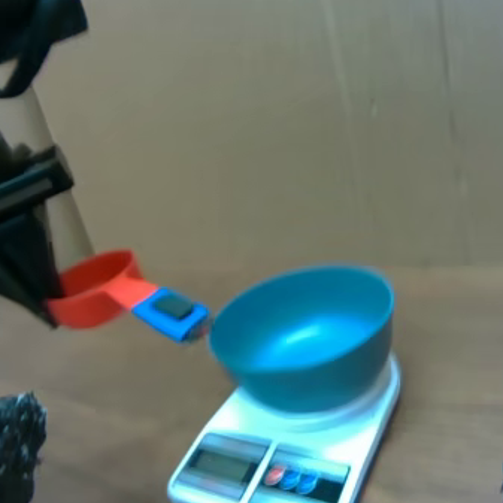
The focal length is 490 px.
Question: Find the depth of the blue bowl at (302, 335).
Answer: It's about 497 millimeters away.

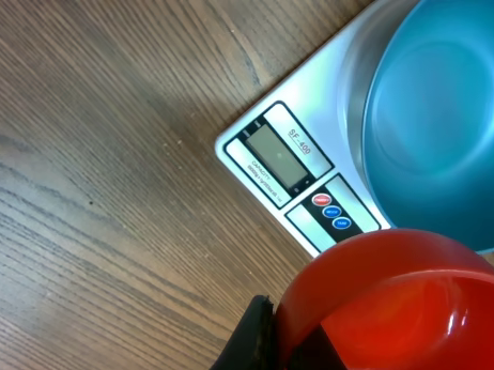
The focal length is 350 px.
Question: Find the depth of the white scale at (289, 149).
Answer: It's about 257 millimeters away.

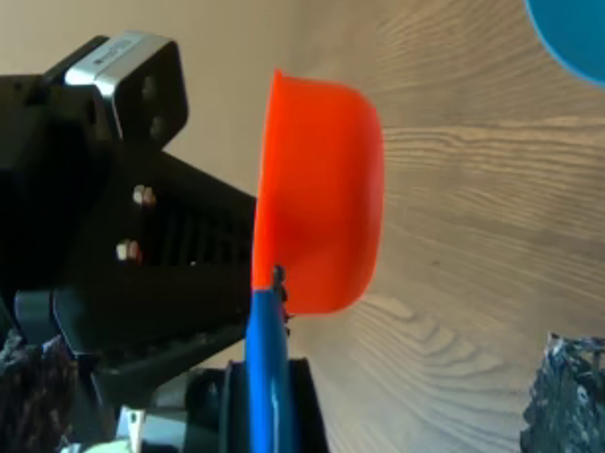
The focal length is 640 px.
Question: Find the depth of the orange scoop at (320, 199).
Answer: It's about 142 millimeters away.

